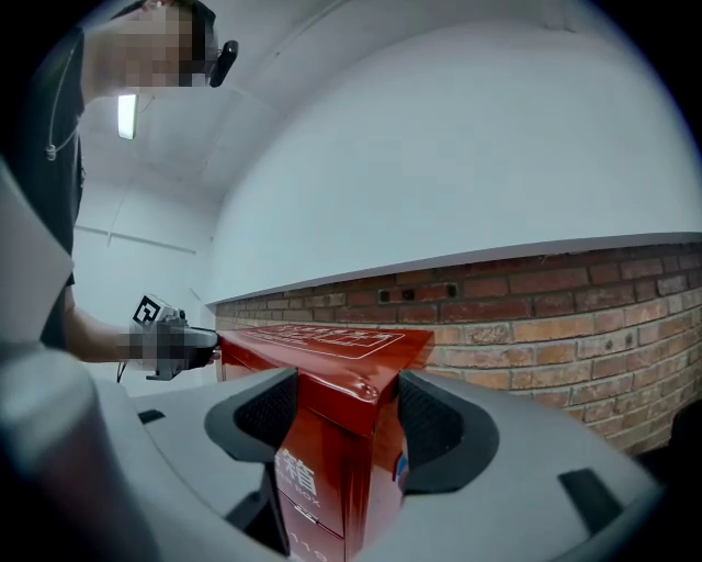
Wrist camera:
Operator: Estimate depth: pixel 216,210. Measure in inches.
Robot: Around 78.3 inches.
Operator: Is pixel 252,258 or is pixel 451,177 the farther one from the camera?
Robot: Pixel 252,258.
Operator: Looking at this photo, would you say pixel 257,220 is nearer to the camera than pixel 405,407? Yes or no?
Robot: No.
